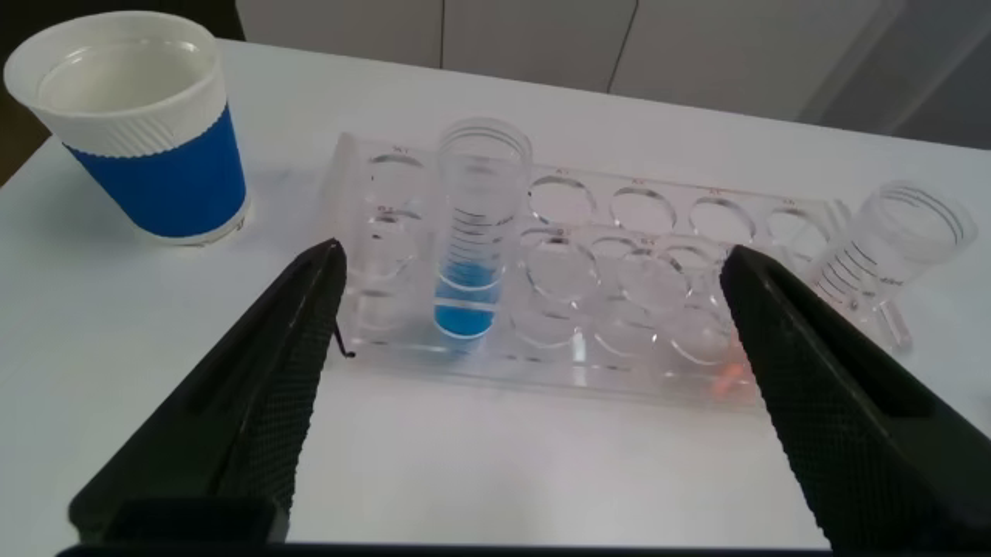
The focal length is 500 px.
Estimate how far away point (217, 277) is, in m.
0.257
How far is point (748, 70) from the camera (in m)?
0.909
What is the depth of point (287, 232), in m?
0.278
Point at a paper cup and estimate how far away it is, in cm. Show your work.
Position in the image: (115, 76)
Opposite edges: (90, 172), (217, 50)
Apparent size = √((217 − 90)² + (172 − 50)²) = 176 px
Actual size ≈ 7.7 cm
Distance = focal length × actual size ÷ apparent size = 500 × 7.7 ÷ 176 = 21.9 cm
